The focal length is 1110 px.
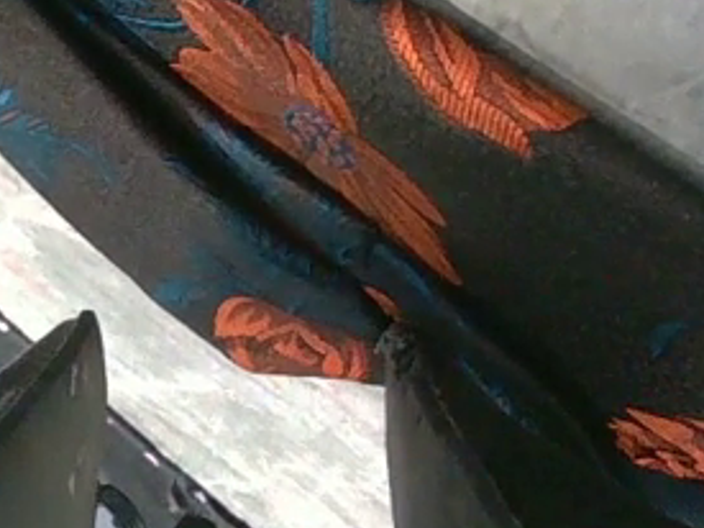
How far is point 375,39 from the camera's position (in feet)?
0.34

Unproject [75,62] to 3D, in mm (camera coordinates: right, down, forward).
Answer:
(-35, -25, 137)

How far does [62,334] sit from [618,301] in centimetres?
6.7

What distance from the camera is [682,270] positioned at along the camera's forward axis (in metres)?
0.10

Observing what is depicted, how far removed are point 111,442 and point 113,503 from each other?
0.03 m

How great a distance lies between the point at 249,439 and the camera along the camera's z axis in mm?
244

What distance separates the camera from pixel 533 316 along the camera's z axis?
116 mm

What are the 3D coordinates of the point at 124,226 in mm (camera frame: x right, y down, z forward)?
(-32, -5, 156)

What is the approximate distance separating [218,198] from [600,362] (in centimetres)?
5.1

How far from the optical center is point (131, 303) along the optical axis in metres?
0.23

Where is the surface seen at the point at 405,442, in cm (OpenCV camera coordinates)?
(0.5, 1.9, 11.9)

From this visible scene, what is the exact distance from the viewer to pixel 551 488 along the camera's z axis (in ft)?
0.30

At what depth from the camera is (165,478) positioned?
322 millimetres

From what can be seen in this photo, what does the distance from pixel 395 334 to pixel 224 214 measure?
2.6 cm

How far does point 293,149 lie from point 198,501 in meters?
0.21

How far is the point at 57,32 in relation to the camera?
0.14 meters

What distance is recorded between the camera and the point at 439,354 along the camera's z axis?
131 millimetres
